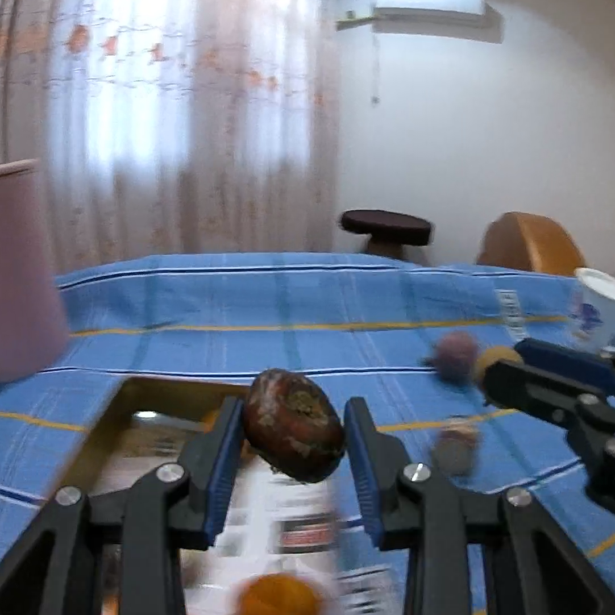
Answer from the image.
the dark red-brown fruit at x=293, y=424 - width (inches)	1.6
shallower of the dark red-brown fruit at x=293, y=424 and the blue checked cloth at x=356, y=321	dark red-brown fruit
